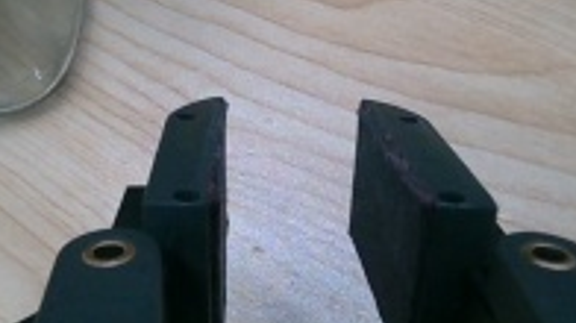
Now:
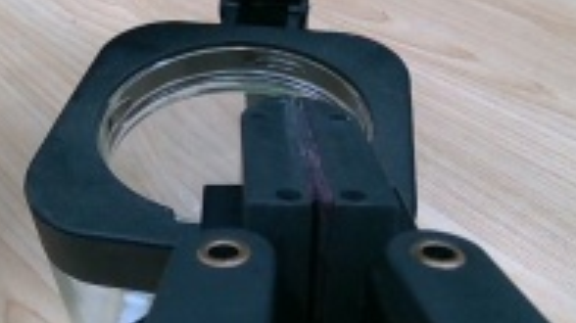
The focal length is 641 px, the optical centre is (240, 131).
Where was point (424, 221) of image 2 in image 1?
out of view
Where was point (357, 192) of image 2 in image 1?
on the gripper
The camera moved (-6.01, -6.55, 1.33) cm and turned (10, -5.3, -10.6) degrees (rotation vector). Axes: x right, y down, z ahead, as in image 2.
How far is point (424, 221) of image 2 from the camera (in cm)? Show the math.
Same point in image 1: out of view, so can't triangulate
Depth by eye ≈ 21.8 cm
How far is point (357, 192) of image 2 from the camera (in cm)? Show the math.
Same point in image 1: it moves with the camera, so can't triangulate
Depth by eye ≈ 8.0 cm
